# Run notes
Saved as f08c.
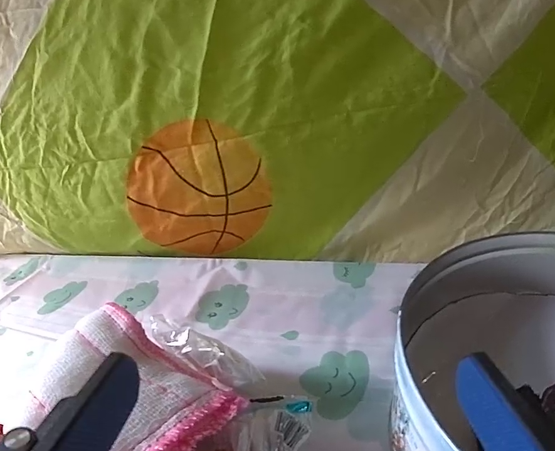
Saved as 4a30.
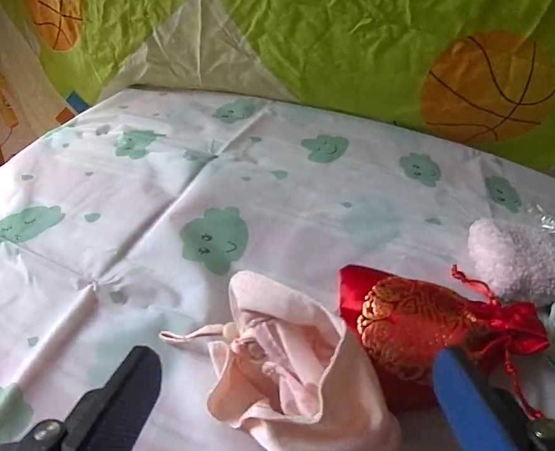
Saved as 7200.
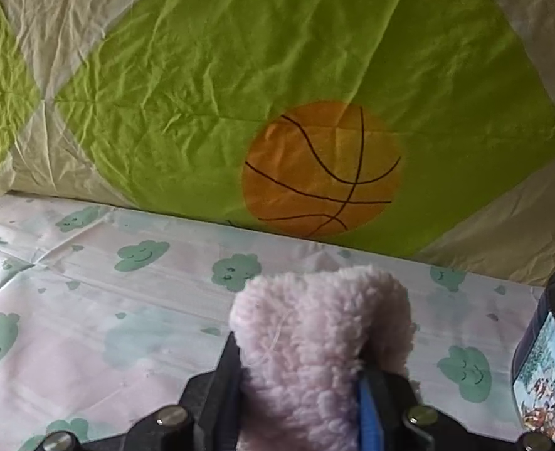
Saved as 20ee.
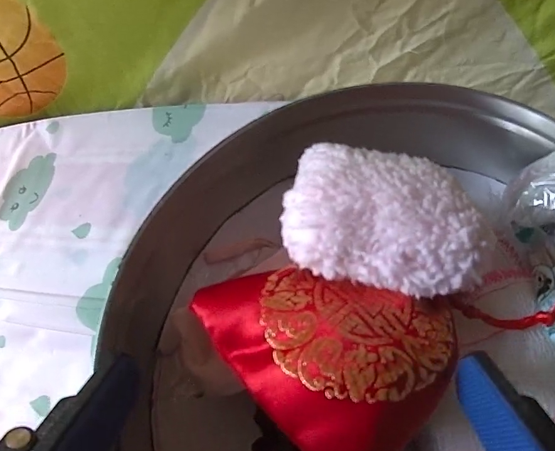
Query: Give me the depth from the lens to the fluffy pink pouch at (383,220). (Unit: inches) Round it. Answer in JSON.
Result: {"value_in": 4}
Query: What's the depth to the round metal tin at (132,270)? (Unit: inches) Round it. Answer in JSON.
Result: {"value_in": 5}
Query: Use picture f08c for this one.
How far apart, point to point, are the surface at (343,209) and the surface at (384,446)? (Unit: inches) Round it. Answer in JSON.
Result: {"value_in": 9}
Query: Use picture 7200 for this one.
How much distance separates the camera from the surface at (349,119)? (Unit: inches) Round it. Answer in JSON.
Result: {"value_in": 13}
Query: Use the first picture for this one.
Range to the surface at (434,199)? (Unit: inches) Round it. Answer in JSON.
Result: {"value_in": 13}
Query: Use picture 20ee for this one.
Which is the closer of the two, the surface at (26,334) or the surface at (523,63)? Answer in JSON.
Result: {"value": "surface at (26,334)"}
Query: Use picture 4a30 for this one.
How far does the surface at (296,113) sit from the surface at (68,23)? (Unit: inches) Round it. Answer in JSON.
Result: {"value_in": 13}
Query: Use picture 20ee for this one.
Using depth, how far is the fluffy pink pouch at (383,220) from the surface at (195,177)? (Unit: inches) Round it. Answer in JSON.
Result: {"value_in": 3}
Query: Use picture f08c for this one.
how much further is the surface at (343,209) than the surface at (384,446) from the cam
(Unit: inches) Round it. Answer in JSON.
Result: {"value_in": 7}
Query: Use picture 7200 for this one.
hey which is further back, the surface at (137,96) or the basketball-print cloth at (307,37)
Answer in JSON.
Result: {"value": "surface at (137,96)"}
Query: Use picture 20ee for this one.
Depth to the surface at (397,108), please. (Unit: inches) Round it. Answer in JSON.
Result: {"value_in": 7}
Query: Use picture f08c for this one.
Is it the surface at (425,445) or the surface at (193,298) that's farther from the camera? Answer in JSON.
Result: {"value": "surface at (193,298)"}
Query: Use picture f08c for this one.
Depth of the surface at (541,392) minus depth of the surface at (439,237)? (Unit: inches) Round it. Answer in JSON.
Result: {"value_in": -7}
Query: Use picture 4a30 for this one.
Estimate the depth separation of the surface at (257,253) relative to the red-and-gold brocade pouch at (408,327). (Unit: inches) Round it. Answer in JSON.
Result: {"value_in": 3}
